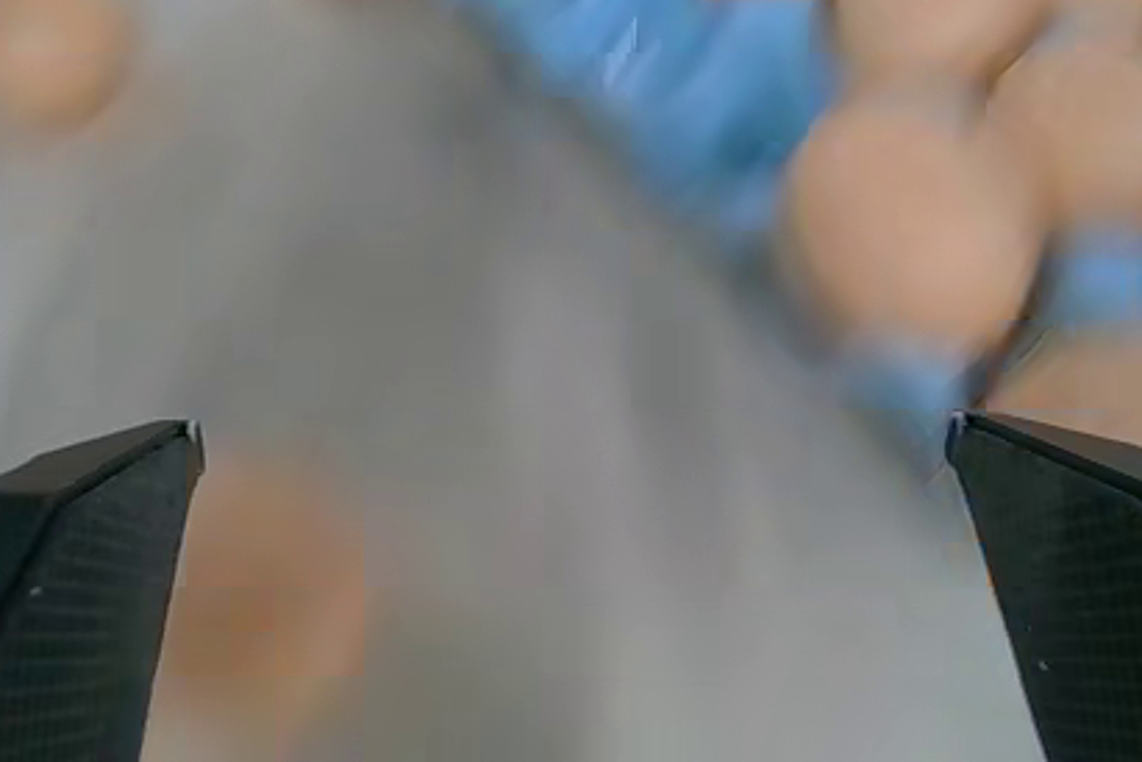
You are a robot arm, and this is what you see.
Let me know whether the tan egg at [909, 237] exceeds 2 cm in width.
yes
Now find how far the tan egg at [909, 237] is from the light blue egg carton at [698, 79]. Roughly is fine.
roughly 8 cm
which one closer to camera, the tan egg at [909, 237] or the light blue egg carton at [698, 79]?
the tan egg
